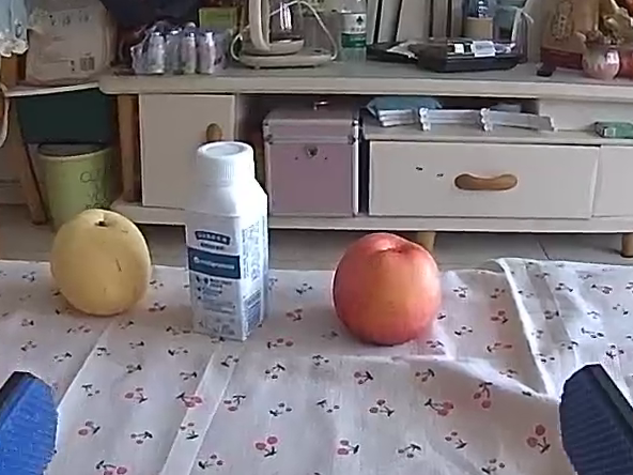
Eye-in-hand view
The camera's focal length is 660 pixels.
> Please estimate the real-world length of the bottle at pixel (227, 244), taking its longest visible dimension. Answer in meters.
0.140 meters
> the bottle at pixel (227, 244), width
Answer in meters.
0.058 meters
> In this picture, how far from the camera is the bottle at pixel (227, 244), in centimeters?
43.9 centimeters
